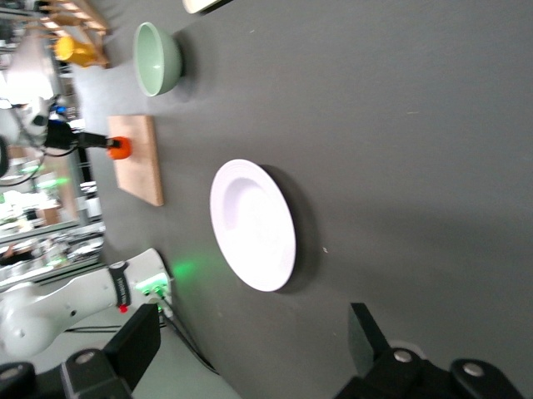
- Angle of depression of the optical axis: 38 degrees
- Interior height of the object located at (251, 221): 22 millimeters
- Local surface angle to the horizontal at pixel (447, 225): 0 degrees
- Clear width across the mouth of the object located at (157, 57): 124 millimeters
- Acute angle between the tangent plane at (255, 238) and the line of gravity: 83 degrees
